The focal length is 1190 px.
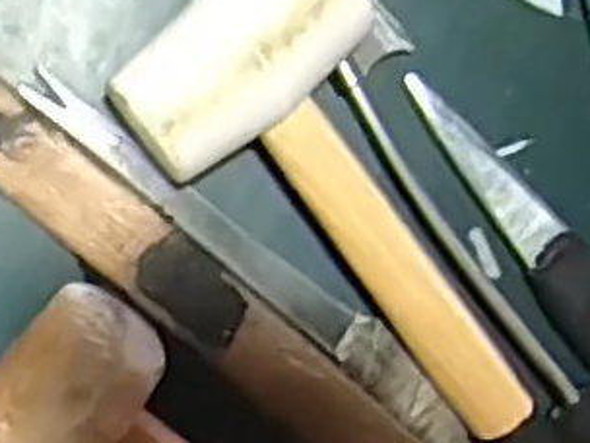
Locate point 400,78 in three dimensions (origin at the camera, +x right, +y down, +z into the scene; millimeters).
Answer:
(35, -48, 410)

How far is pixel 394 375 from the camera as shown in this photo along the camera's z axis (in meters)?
0.403

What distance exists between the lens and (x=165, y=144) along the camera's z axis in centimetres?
35.2

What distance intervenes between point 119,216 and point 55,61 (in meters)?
0.056

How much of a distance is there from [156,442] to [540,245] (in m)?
0.147

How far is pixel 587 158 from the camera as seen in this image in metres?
0.425

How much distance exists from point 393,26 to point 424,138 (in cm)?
3.9

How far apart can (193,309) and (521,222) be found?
0.118m

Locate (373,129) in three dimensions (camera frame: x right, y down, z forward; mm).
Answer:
(26, -30, 403)

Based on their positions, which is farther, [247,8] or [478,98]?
[478,98]

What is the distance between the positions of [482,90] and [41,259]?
0.160m

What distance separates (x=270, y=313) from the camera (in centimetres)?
38.4

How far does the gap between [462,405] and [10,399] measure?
0.150 metres

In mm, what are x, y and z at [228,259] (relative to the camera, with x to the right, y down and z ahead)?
(-22, 12, 389)

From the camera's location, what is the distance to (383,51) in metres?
0.405

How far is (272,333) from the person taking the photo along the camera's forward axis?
38.1 cm

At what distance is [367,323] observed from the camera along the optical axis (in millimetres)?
404

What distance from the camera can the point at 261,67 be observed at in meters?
0.354

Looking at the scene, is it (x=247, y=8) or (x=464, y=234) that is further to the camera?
(x=464, y=234)

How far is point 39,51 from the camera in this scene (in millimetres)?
382
